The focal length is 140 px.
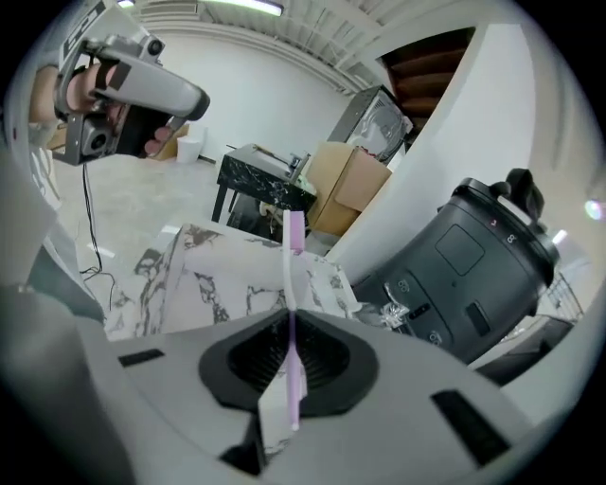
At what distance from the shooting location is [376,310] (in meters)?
0.20

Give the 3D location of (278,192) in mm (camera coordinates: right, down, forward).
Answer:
(-82, -240, 685)

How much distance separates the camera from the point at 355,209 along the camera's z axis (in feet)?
2.35

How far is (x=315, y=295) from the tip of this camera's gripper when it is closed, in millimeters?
252

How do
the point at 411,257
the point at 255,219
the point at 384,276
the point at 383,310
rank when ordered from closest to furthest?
the point at 383,310 < the point at 411,257 < the point at 384,276 < the point at 255,219

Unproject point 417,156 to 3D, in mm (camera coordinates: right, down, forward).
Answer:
(524, -364, 451)

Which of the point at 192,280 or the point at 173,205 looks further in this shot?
the point at 173,205

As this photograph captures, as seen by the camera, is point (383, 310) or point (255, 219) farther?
point (255, 219)

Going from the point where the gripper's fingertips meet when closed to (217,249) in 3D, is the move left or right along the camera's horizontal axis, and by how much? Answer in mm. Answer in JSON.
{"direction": "left", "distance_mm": 168}

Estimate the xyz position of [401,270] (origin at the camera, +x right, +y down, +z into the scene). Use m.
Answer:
(0.438, 0.121, 0.502)

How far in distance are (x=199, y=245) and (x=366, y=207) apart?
2.331ft

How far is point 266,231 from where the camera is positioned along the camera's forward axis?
1131mm

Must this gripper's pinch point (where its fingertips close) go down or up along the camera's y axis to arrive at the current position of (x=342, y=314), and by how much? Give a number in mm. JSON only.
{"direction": "down", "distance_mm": 129}

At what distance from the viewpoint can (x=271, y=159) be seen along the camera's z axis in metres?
1.05

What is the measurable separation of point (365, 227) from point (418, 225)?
380mm

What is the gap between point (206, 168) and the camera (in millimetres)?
2314

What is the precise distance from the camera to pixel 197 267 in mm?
325

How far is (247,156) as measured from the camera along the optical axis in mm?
687

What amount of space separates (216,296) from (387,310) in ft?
1.23

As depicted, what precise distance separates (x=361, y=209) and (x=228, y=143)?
2.92 meters

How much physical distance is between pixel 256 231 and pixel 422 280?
1.02 meters

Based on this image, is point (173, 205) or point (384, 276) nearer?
point (384, 276)

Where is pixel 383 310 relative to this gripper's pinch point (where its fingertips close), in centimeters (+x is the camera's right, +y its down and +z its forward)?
(15.2, 6.0, 9.2)

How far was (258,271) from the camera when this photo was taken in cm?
36.2

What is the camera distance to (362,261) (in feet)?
2.63

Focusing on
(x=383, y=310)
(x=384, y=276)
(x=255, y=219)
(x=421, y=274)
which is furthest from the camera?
(x=255, y=219)

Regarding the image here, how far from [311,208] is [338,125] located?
4.168 ft
